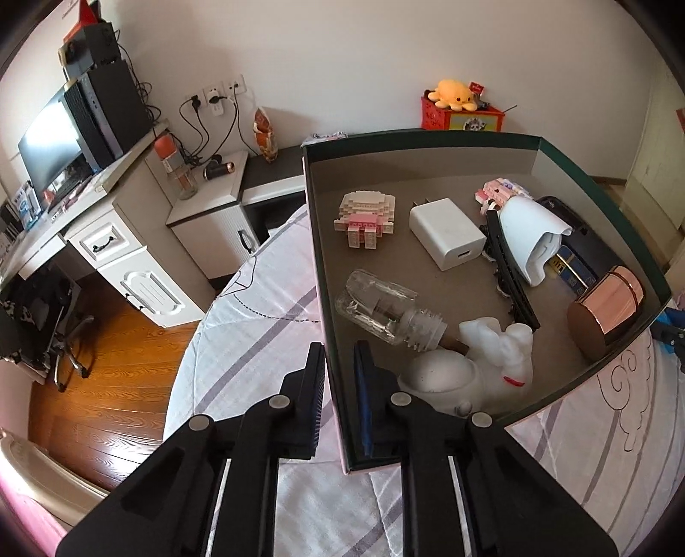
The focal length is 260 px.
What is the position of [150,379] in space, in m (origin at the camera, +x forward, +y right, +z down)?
(0.898, -0.822, 0.432)

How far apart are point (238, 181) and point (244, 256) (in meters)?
0.30

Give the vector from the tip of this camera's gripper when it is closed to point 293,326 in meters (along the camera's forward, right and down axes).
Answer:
(0.041, -0.028, -0.006)

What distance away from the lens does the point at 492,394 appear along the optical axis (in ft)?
0.30

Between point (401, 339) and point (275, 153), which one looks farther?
point (275, 153)

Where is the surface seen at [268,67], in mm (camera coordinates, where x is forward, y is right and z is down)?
(737, -260, -825)

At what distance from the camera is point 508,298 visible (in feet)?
0.51

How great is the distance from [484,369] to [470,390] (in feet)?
0.04

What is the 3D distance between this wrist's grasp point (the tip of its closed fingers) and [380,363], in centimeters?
2.9

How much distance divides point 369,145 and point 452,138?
3.36 inches

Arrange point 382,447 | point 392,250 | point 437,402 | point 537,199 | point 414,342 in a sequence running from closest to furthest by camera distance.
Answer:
point 382,447
point 437,402
point 414,342
point 392,250
point 537,199

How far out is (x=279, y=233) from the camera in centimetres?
23.2

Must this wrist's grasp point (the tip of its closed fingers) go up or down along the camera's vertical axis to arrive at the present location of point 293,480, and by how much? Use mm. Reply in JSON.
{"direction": "down", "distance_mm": 74}

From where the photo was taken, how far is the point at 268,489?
1.93 inches

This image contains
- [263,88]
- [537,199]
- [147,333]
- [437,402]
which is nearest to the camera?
[437,402]

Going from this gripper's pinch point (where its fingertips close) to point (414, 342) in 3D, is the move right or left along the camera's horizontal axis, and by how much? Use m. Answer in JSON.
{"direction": "right", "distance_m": 0.040}

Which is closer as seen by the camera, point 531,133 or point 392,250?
point 392,250

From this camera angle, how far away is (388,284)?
0.434 feet

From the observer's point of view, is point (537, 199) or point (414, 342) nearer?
point (414, 342)

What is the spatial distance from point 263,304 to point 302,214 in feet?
0.33

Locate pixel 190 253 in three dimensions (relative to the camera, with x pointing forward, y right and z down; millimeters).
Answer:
(935, -583, -113)

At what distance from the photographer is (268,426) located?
6.8cm

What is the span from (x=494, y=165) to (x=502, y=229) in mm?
126

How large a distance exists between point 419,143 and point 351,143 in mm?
66

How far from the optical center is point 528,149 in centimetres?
21.8

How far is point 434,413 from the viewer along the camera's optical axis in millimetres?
71

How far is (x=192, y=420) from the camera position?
0.214ft
